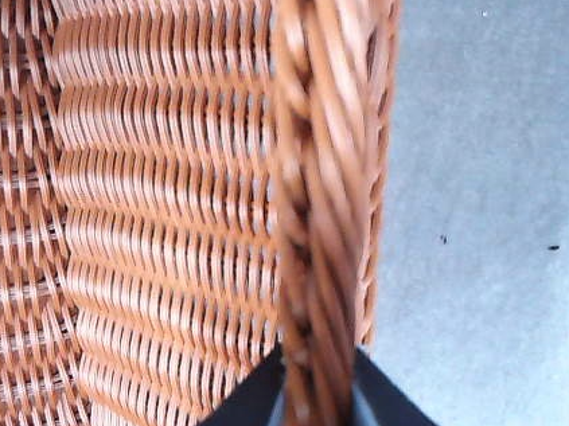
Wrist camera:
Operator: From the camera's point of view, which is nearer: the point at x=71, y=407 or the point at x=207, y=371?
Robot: the point at x=207, y=371
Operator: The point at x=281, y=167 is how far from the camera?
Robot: ~10.7 cm
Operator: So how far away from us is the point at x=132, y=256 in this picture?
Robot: ~22.9 cm
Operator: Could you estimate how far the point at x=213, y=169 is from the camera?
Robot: ~19.7 cm
